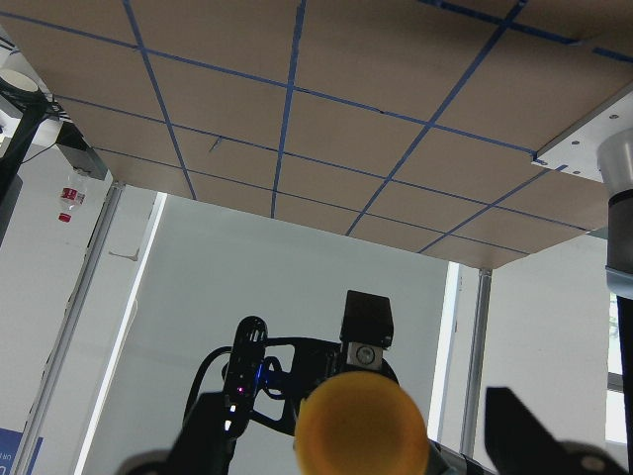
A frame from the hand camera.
Q: In this picture, how far from the camera is the yellow button?
a. 170 millimetres
b. 297 millimetres
A: a
Q: Tell me the sideways offset of the yellow button relative to the end effector. (Unit: mm)
A: right: 3 millimetres
